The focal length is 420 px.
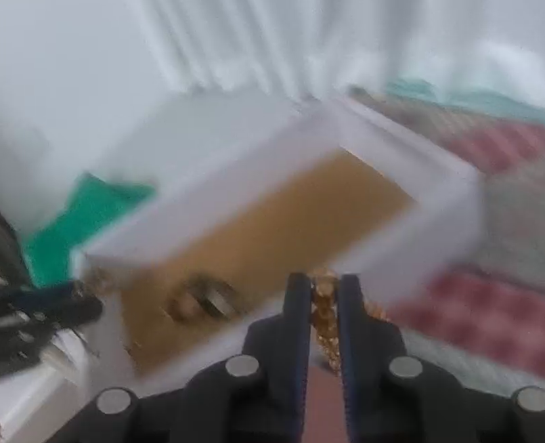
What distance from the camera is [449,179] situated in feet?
1.264

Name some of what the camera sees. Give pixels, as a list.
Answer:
- gold chain (327, 319)

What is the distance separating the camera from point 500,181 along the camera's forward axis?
18.71 inches

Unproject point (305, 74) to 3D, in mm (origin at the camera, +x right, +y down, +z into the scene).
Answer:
(66, -305, 827)

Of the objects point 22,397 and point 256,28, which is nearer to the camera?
point 256,28

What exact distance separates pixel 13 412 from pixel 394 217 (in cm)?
160.7

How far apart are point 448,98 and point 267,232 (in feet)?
1.233

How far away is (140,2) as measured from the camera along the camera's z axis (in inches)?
39.51

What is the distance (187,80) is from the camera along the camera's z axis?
114.5 centimetres

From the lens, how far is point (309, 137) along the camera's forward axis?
62.8 cm

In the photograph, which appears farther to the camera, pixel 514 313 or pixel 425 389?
pixel 514 313

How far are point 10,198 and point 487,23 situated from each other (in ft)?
3.831

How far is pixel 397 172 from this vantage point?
518 millimetres

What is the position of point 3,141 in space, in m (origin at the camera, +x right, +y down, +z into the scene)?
(-0.719, -0.183, 0.921)

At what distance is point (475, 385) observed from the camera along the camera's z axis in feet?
1.061

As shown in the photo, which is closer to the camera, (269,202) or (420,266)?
(420,266)

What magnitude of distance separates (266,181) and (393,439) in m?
0.580

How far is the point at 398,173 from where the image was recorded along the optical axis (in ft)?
1.710
